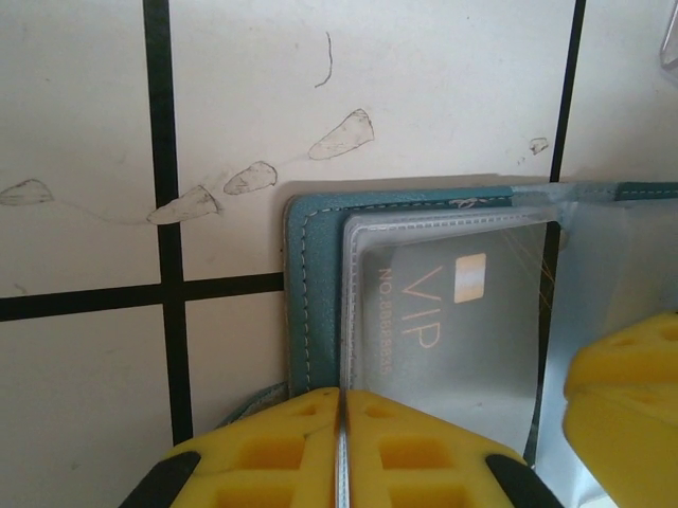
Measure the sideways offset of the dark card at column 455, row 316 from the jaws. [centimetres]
right by 2.6

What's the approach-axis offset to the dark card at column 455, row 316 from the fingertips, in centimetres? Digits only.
1.3

